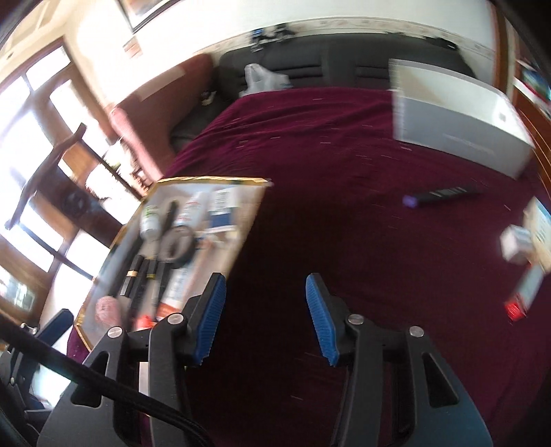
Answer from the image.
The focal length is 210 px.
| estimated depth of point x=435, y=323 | 15.3 cm. |
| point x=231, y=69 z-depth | 121.0 cm. |
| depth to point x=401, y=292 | 18.5 cm. |
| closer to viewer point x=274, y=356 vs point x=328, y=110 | Point x=274, y=356. |
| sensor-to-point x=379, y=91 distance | 43.4 cm. |
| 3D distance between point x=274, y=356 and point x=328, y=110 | 46.9 cm. |
